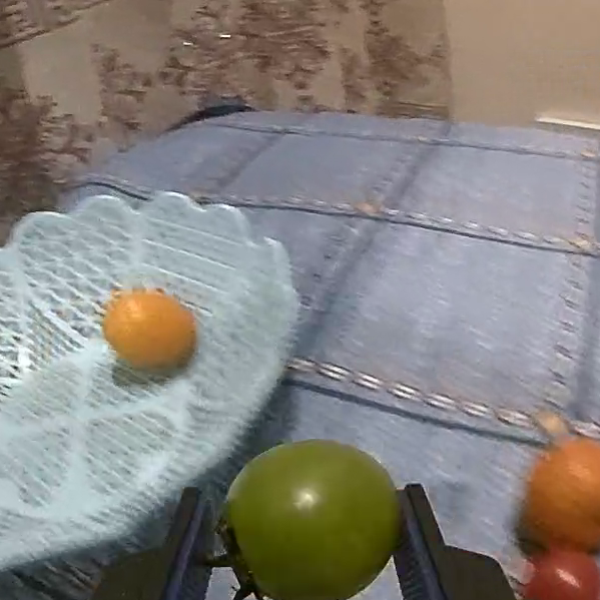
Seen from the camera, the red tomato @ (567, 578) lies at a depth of 16.5 centimetres.
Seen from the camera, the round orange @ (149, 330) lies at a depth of 26.7 centimetres.
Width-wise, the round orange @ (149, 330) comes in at 4.3 centimetres.
